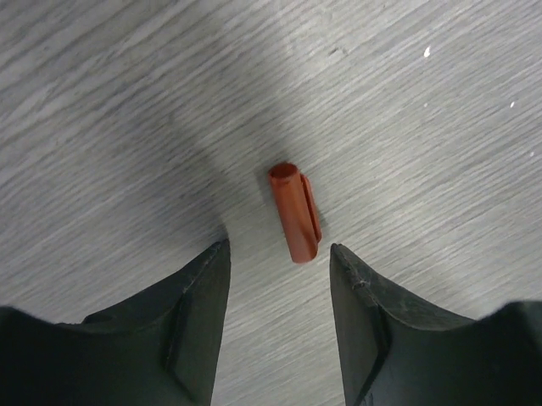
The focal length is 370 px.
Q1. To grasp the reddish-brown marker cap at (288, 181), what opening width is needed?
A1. 1.5 cm

